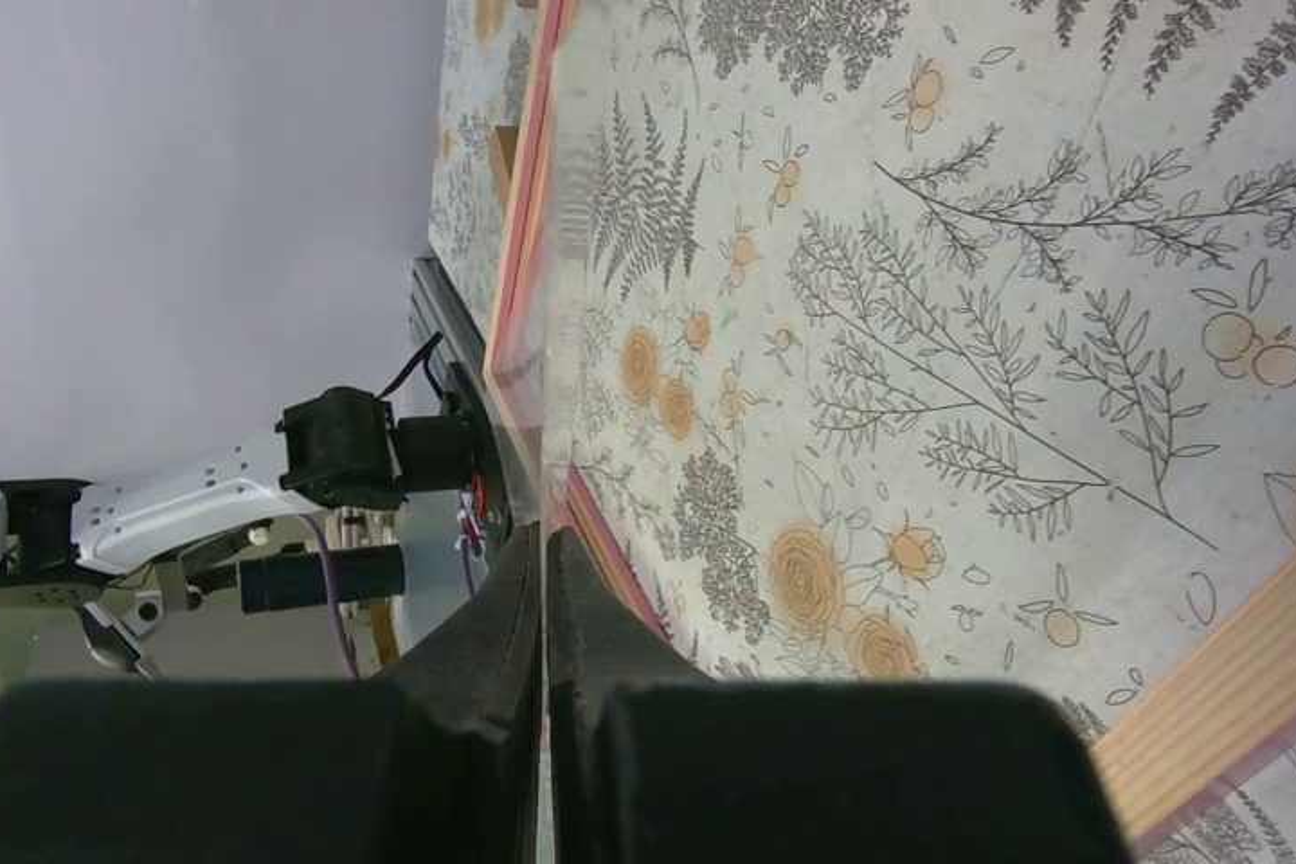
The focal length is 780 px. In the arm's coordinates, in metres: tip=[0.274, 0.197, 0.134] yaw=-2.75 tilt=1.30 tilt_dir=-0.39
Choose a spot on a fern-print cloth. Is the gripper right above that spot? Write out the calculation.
Fern-print cloth: at (927, 251)
Spot straight below the gripper: (1037, 486)
Offset right in the picture ≈ -0.038 m
Offset up in the picture ≈ 0.062 m
Picture right, in the arm's axes = (cos(yaw), sin(yaw)) = (cos(-2.75), sin(-2.75)) = (-0.924, -0.382)
Picture up, in the arm's axes = (-sin(yaw), cos(yaw)) = (0.382, -0.924)
Move = offset right × picture right + offset up × picture up = -0.038 × (-0.924, -0.382) + 0.062 × (0.382, -0.924) = (0.059, -0.043) m
New position = tip + move = (0.274, 0.197) + (0.059, -0.043) = (0.333, 0.154) m
Length of the move = √(0.059² + (-0.043)²) = 0.073 m
Lined up (within 0.02 m)? 0.073 ≥ 0.02, so no
